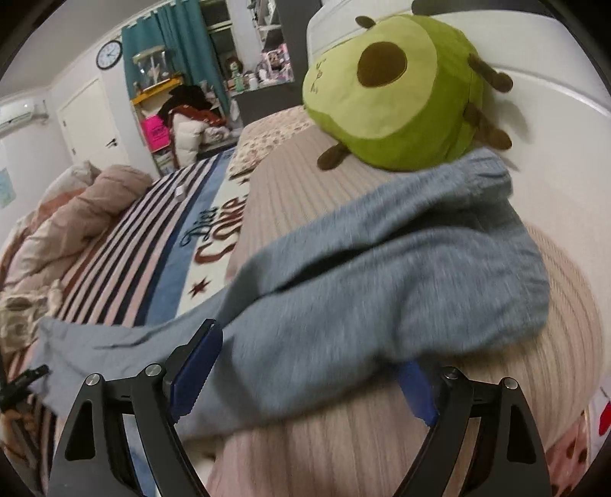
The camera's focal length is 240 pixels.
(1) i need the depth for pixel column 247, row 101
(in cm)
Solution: Somewhere near 102.1 centimeters.
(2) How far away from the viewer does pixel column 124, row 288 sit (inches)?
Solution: It's 15.1 inches away.
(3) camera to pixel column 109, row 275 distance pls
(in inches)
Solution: Depth: 17.3 inches.
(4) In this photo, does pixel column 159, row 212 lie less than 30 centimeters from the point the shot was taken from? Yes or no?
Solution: No
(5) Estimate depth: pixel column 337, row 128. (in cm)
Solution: Approximately 32.7 centimeters.
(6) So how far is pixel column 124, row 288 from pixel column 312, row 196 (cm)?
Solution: I get 41.2 centimeters.
